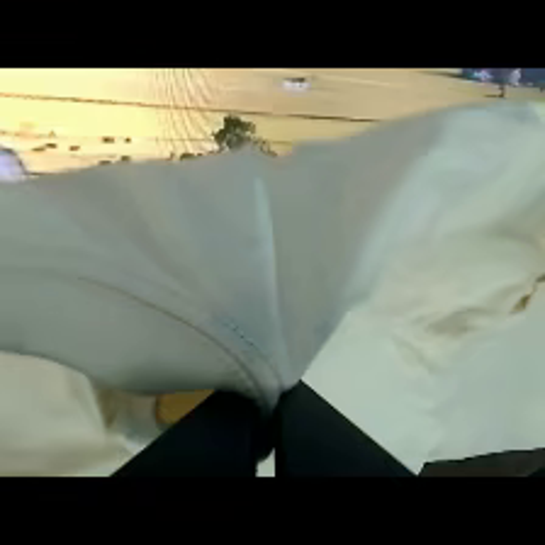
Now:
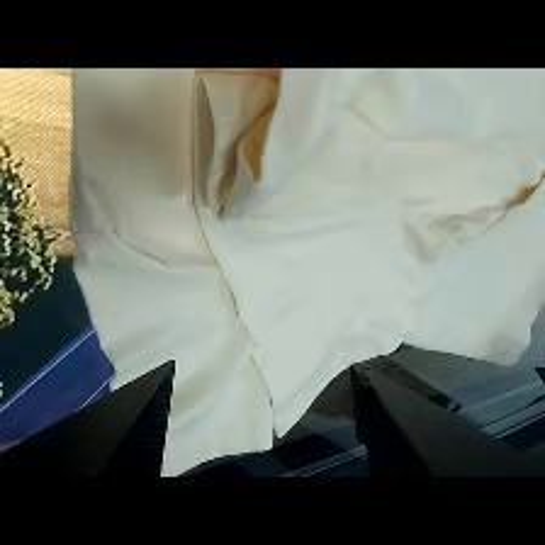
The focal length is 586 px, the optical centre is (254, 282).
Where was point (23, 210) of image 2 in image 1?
out of view
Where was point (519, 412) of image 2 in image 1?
out of view
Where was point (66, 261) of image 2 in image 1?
out of view
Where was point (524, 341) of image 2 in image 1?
out of view
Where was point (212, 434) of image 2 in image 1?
out of view
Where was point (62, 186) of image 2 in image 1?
out of view
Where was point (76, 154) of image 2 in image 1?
out of view
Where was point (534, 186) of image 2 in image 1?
out of view
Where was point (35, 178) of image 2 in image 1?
out of view
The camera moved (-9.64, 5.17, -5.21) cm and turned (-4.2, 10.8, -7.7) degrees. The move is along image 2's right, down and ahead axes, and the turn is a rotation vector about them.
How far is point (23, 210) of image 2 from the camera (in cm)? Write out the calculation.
In image 1: out of view, so can't triangulate
Depth by eye ≈ 25.0 cm
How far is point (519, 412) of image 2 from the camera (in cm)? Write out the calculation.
In image 1: out of view, so can't triangulate
Depth by eye ≈ 84.9 cm
